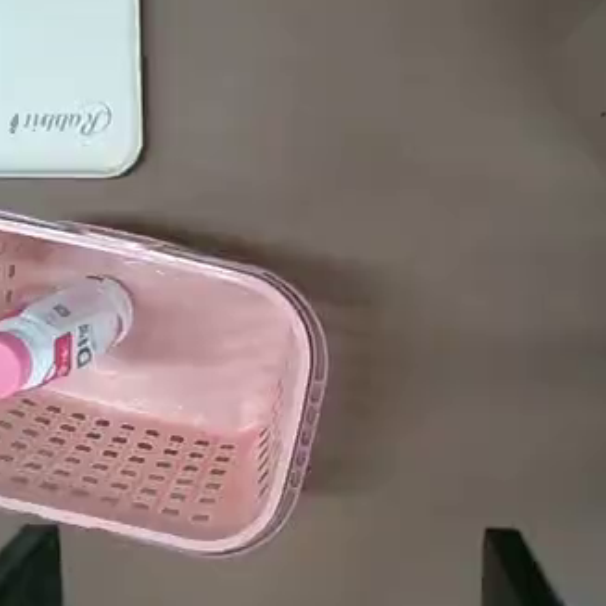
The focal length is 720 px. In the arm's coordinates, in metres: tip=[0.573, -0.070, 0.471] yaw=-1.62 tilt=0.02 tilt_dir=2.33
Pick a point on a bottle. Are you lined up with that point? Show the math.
Bottle: pixel (71, 327)
Going straight down, the gripper lands at: (316, 317)
Offset right in the picture ~ -0.168 m
Offset up in the picture ~ -0.010 m
Picture right, in the arm's axes = (cos(yaw), sin(yaw)) = (cos(-1.62), sin(-1.62)) = (-0.049, -0.999)
Picture up, in the arm's axes = (-sin(yaw), cos(yaw)) = (0.999, -0.049)
Move = offset right * picture right + offset up * picture up = -0.168 * (-0.049, -0.999) + (-0.010) * (0.999, -0.049) = (-0.002, 0.168) m
Goal = tip + move = (0.573, -0.070) + (-0.002, 0.168) = (0.571, 0.098) m
Distance to move = sqrt((-0.002)**2 + 0.168**2) = 0.168 m
Lined up (within 0.02 m)? 0.168 >= 0.02, so no
